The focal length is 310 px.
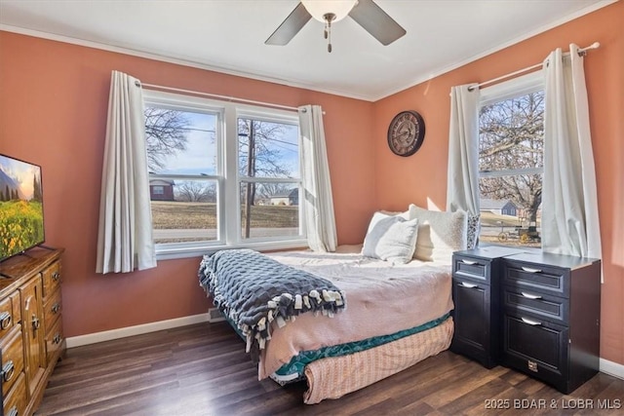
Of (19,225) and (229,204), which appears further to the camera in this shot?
(229,204)

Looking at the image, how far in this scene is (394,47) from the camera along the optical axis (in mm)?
2762

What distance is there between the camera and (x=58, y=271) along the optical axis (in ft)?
7.76

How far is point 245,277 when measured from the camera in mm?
2045

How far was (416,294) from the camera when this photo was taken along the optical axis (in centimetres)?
229

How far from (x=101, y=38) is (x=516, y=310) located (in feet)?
12.5

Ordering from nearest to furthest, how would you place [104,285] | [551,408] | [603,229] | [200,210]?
[551,408] < [603,229] < [104,285] < [200,210]

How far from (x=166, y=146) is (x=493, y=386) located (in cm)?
331

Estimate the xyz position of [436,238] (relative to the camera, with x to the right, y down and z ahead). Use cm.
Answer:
(114, 28, 288)

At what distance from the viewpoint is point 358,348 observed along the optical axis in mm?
2023

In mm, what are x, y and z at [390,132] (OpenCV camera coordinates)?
(974, -943, 3898)

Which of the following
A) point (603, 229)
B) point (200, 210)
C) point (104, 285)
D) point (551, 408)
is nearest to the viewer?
point (551, 408)

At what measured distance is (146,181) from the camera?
2783 millimetres

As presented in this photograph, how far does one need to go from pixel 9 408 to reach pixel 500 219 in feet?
11.5

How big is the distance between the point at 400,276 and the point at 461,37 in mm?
2027

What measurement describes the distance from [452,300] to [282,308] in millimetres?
1539

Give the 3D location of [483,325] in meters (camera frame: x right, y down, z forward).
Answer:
(1.23, 0.85, 2.26)

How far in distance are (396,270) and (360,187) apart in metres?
1.72

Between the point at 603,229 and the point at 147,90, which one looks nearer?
the point at 603,229

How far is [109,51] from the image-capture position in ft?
8.89

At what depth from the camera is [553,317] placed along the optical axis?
1984mm

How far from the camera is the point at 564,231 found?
2271 millimetres

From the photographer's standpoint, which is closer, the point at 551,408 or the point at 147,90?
the point at 551,408
